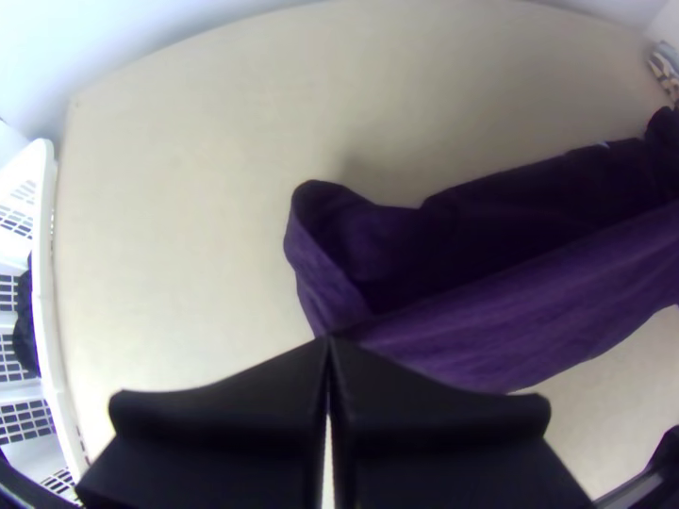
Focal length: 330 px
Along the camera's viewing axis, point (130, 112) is 29 cm out.
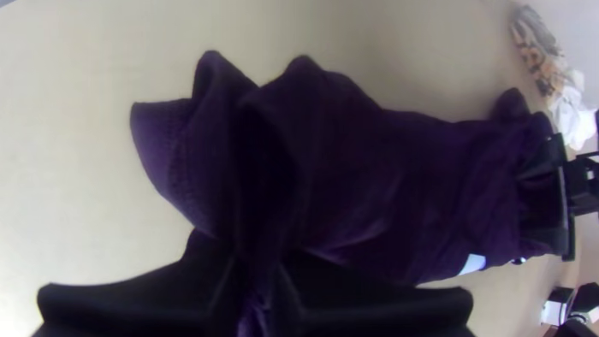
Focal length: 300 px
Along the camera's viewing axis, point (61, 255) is 18 cm out.
